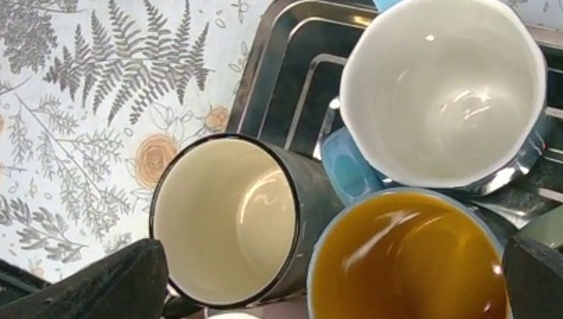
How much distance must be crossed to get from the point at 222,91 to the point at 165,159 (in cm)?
6.5

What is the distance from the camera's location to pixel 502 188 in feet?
1.076

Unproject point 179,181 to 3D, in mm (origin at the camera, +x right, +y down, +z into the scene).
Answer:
(-53, 12, 327)

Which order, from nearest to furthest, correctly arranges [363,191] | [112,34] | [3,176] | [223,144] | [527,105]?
[527,105]
[363,191]
[223,144]
[112,34]
[3,176]

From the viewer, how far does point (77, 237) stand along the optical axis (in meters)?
0.469

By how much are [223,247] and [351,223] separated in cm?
11.2

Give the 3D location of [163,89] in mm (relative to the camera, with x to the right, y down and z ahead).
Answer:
(-84, -50, 448)

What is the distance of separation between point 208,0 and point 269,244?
0.193 m

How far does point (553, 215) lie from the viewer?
0.793 feet

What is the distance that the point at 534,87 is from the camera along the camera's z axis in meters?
0.222

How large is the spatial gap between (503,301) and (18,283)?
0.374 metres

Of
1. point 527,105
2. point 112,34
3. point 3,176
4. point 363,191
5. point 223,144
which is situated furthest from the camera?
point 3,176

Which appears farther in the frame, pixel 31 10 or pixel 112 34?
pixel 31 10

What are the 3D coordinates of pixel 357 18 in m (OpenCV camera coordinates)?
(0.049, -0.088, 0.379)

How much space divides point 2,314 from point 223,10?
0.357 meters

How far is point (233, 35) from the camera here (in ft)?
1.397

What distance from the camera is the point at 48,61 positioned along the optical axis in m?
0.506

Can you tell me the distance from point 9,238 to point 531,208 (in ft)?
1.316

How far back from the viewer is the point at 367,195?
0.792 feet

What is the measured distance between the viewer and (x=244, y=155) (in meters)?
0.322

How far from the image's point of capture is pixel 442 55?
10.25 inches

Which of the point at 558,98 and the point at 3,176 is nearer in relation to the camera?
the point at 558,98

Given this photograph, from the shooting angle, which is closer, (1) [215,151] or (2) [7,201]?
(1) [215,151]
